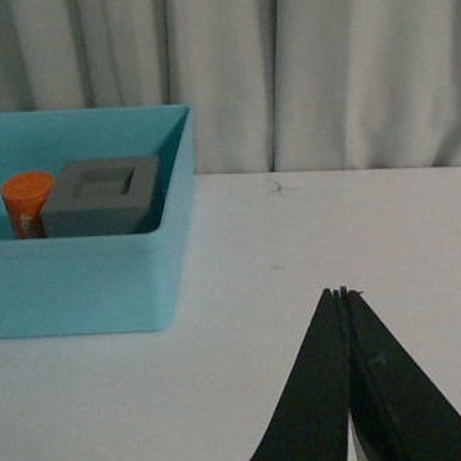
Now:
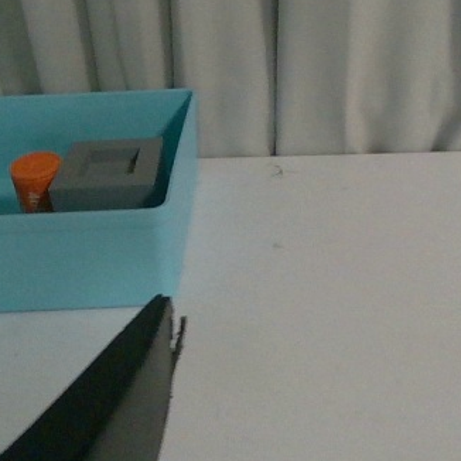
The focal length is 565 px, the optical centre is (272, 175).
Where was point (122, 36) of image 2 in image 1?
[117, 51]
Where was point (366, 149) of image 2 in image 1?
[367, 164]
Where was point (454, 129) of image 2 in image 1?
[456, 144]
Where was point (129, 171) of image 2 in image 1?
[123, 192]
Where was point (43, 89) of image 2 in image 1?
[35, 105]
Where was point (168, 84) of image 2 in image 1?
[164, 99]
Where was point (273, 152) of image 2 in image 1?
[272, 168]
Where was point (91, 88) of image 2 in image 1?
[85, 103]
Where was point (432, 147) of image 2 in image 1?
[433, 163]
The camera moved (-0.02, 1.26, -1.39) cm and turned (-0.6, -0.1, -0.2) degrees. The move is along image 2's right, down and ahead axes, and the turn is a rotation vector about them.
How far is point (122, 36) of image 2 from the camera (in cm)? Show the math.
Same point in image 1: (117, 51)
Lens distortion: small
Corrected for the turn = (117, 51) rotated by (0.6, 0.1, 0.2) degrees = (118, 44)
Shift in y = 44 − 36 = 8 px, too small to triangulate
Estimated depth ≈ 60.0 cm
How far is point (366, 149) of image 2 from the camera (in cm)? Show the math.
Same point in image 1: (367, 164)
Lens distortion: small
Corrected for the turn = (367, 164) rotated by (0.6, 0.1, 0.2) degrees = (368, 158)
Shift in y = 158 − 149 = 9 px, too small to triangulate
Estimated depth ≈ 70.9 cm
